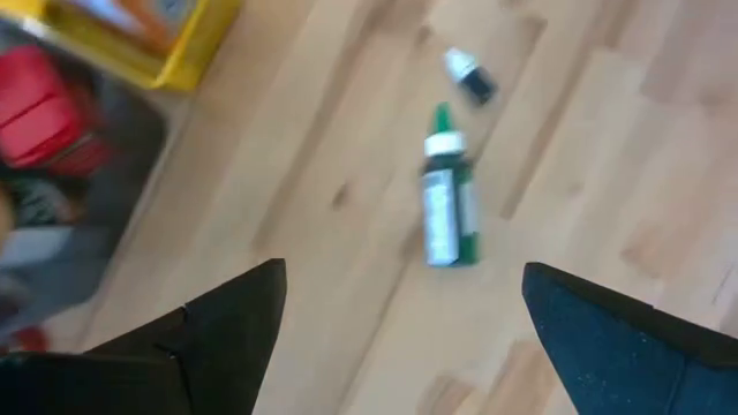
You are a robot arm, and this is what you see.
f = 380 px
Please tell me how long the small green bottle is. Measure in millimetres. Tell me briefly.
Answer:
121 mm or so.
Before I do anything, I need to know how wide the small green bottle is. Measure in millimetres. Tell me briefly.
Answer:
About 34 mm, judging by the image.
Along the viewing direction, how far away is the small green bottle? Measure in millimetres. Tell me briefly.
Answer:
Estimated at 258 mm.
